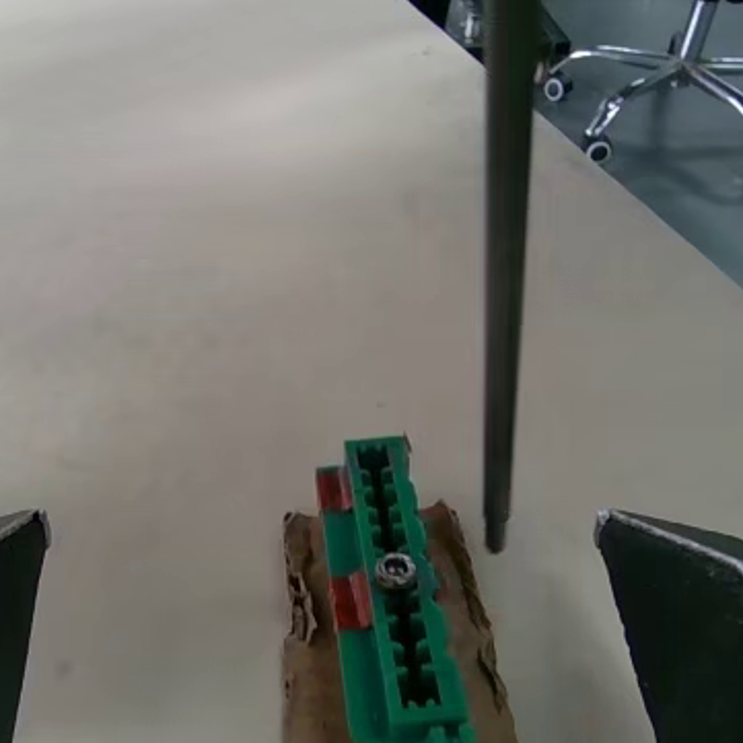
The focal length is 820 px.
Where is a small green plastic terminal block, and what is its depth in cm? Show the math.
Pixel: (406, 696)
Edges: (338, 637), (441, 613)
Apparent span = √((441 - 338)² + (637 - 613)²) = 106 px
Real span ≈ 1.3 cm
Distance = focal length × real span / apparent span = 820 × 1.3 / 106 = 10.1 cm
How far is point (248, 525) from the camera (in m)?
0.13
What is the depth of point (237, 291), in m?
0.17
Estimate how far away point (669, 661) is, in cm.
8.5
